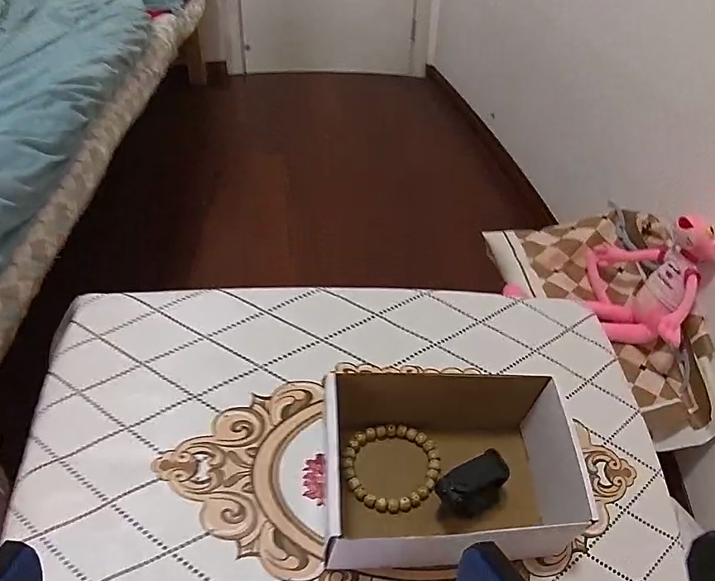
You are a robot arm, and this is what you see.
**Question:** What's the straight distance from pixel column 61, row 270 over to pixel column 553, row 156 (meters)?
**Answer:** 1.371m

**Question:** More than 0.53m between the camera and pixel column 129, row 88? (yes/no)
**Answer:** Yes

**Question:** Does pixel column 300, row 297 sit beyond the 1m mark from the camera? (yes/no)
**Answer:** No

**Question:** Need depth of pixel column 553, row 156 from the camera. Report lengths in meters.
**Answer:** 1.373m

**Question:** how much deeper in the frame is pixel column 495, row 132 than pixel column 677, row 372
Report lengths in meters.
**Answer:** 0.951m

